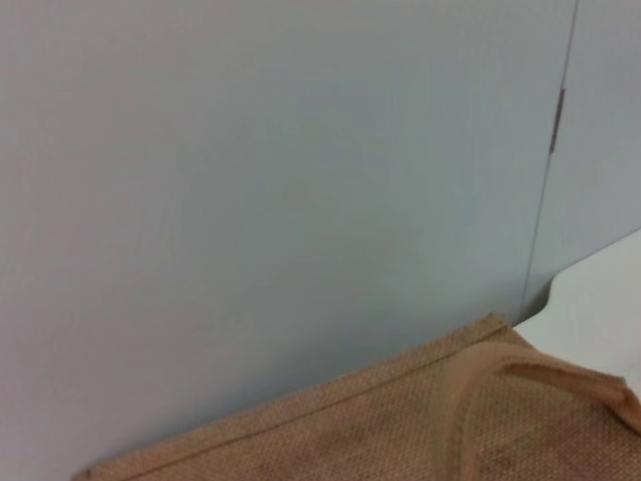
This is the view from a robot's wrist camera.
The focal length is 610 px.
Quick one: depth of the point at (317, 215)? A rough figure will do.
0.31 metres
what's the real distance the point at (536, 268) to the point at (317, 215)
A rough figure will do.
0.23 metres
So how far away from us is the point at (536, 268) in this picture? A rough figure will do.
0.47 metres
What distance separates the point at (101, 295) from the camera? A rough figure will do.
0.26 metres
Estimate depth: the point at (126, 44). A rough figure will do.
0.23 metres
depth of the point at (490, 391)
A rough figure will do.
0.34 metres
